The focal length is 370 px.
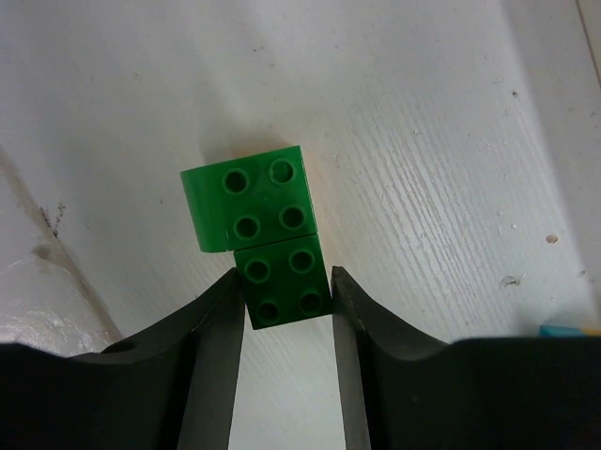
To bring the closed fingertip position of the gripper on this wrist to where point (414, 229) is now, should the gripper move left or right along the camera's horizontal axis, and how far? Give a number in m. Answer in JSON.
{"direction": "right", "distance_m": 0.057}

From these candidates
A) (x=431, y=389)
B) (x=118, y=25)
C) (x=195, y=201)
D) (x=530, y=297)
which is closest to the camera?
(x=431, y=389)

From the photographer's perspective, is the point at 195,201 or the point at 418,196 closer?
the point at 195,201

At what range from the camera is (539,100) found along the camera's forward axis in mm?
162

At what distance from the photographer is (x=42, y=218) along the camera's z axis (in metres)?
0.165

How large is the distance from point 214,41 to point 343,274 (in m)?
0.110

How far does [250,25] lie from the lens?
0.504 ft

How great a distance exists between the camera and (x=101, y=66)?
0.508 ft

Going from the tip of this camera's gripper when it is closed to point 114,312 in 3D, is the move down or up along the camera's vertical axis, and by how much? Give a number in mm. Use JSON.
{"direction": "down", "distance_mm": 21}

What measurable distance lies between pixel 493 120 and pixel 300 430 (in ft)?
0.580

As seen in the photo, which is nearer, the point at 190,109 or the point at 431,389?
the point at 431,389

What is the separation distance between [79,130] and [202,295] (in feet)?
0.339

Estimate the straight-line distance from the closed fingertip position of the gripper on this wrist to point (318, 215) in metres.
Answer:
0.034

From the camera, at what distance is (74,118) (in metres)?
0.158

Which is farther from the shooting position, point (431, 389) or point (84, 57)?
point (84, 57)

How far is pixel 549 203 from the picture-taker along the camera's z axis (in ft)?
0.562

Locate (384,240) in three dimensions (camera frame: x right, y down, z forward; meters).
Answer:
(0.038, 0.006, 0.172)

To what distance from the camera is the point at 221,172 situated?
12.6cm

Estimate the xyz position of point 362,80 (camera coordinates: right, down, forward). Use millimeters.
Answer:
(26, -63, 159)

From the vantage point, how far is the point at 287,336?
180 mm

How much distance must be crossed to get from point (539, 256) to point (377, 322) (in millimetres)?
129

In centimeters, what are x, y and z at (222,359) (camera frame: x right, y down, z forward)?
(-2.1, 3.5, 9.9)

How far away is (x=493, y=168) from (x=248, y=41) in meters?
0.121

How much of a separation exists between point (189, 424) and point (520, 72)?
0.594 ft

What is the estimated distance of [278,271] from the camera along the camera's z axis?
0.132 m

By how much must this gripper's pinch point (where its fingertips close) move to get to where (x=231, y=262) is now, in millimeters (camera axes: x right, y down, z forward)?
(-28, -3, 23)

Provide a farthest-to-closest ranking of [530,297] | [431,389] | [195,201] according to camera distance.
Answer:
[530,297] → [195,201] → [431,389]
